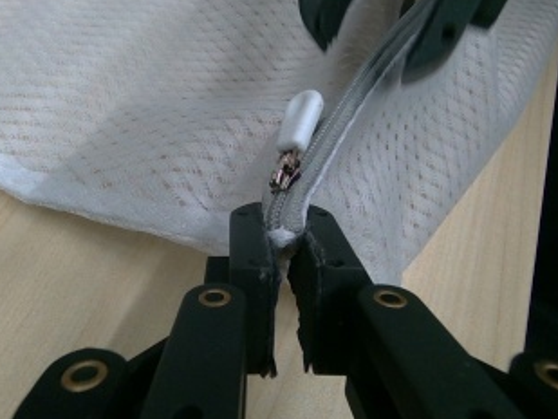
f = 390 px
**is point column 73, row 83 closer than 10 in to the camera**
Yes

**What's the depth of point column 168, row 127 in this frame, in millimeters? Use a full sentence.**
Point column 168, row 127 is at a depth of 152 mm.

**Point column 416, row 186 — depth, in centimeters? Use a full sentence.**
From the viewpoint of this photo, point column 416, row 186 is 15.3 cm away.

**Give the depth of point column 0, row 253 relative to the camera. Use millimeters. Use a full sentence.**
The camera sees point column 0, row 253 at a depth of 128 mm.

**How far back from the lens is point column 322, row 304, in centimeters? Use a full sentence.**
Point column 322, row 304 has a depth from the camera of 7.4 cm.

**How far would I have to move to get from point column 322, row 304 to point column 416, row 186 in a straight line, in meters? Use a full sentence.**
The distance from point column 322, row 304 to point column 416, row 186 is 0.094 m.

